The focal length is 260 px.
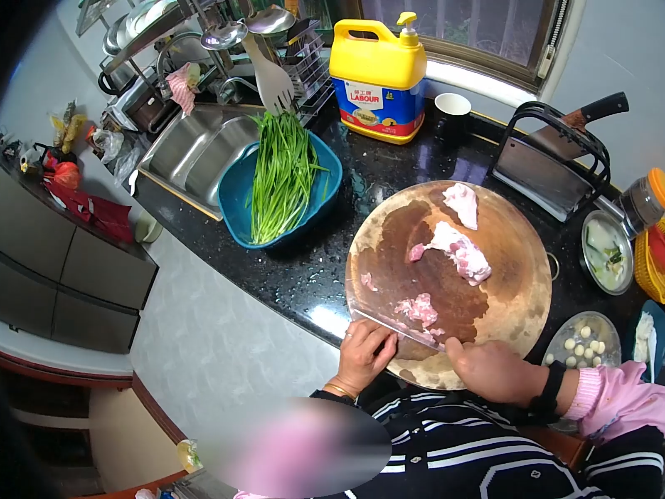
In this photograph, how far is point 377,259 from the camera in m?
0.437

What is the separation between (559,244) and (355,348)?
472mm

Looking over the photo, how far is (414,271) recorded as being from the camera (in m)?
0.419

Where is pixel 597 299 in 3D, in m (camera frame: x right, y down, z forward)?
(0.585, 0.120, 0.329)

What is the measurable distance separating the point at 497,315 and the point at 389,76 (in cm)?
46.6

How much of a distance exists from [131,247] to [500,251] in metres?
2.641

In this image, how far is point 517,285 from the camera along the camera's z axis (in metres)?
0.361

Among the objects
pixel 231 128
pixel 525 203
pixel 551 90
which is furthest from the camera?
pixel 231 128

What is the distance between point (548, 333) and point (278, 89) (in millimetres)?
746

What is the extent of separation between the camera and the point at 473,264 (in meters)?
0.350

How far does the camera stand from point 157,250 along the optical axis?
5.572 feet

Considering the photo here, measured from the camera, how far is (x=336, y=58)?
1.362 ft

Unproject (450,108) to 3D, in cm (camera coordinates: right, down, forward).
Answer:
(23.6, -29.7, 43.2)

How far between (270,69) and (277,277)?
0.440 metres

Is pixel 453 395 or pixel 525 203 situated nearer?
pixel 453 395

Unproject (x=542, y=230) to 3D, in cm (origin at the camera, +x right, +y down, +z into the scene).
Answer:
(44.0, -4.1, 40.7)

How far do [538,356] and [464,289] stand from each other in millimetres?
212

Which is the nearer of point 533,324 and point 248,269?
point 533,324

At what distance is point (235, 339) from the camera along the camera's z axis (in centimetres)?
134.4

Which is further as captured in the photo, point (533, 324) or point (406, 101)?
point (406, 101)

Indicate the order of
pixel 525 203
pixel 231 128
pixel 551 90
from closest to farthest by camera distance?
pixel 551 90 < pixel 525 203 < pixel 231 128

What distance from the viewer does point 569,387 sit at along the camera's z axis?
0.157 metres

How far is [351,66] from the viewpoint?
404 mm
